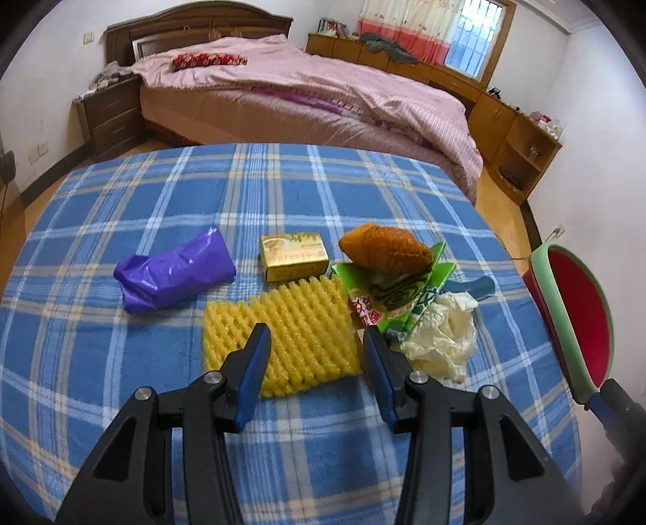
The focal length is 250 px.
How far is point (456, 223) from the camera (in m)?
0.244
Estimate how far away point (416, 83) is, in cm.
149.2
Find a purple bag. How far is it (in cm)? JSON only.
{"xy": [174, 277], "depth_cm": 12.4}
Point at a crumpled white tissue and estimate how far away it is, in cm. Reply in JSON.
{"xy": [442, 335], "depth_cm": 10.7}
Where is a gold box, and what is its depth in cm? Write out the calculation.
Pixel: (293, 257)
Endpoints: (261, 260), (327, 254)
Size in pixels = √((327 - 261)² + (260 - 254)²) = 66 px
Real size ≈ 4.2 cm
Depth = focal length × real size / size in pixels = 250 × 4.2 / 66 = 15.9 cm
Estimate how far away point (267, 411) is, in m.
0.110
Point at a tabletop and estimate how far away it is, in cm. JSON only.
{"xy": [121, 194], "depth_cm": 18.3}
